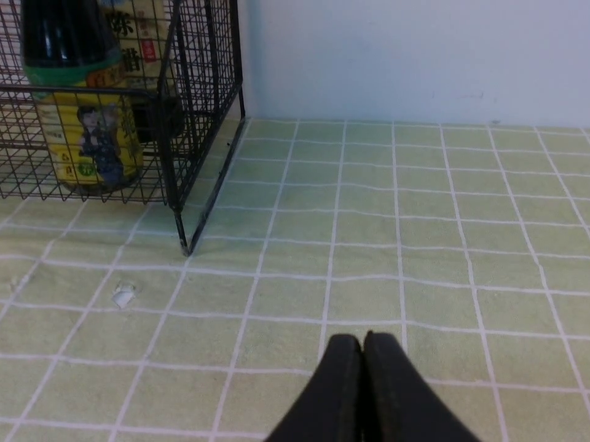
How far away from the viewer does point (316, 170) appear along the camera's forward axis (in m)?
0.498

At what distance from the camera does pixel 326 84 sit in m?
0.569

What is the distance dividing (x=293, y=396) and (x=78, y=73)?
8.69 inches

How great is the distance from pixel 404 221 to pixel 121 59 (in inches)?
8.95

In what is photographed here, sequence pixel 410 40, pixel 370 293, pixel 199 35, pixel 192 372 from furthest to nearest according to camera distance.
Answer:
pixel 410 40
pixel 199 35
pixel 370 293
pixel 192 372

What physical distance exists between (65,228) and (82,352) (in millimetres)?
132

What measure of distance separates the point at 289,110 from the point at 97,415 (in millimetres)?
378

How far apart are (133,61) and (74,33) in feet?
0.197

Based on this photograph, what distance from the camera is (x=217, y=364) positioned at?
317mm

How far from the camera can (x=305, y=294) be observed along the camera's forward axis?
36.2cm

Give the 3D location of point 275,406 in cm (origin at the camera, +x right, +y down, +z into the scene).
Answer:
(-1.0, 9.7, 29.2)

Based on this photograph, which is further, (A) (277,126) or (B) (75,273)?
(A) (277,126)

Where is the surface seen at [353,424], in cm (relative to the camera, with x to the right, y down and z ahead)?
(0.9, 3.0, 8.1)

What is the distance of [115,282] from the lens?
1.238 ft

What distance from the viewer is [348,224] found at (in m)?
0.427

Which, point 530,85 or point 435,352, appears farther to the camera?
point 530,85

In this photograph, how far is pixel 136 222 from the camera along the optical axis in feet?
1.422

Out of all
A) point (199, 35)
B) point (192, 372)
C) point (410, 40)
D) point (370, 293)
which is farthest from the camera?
point (410, 40)

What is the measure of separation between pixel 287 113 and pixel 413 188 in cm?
18.4

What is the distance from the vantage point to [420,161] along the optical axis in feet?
1.671

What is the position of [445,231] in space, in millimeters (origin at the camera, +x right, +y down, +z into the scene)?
(115, 8, 417)

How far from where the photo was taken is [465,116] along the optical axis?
575mm

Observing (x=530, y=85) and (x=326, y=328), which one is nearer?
(x=326, y=328)
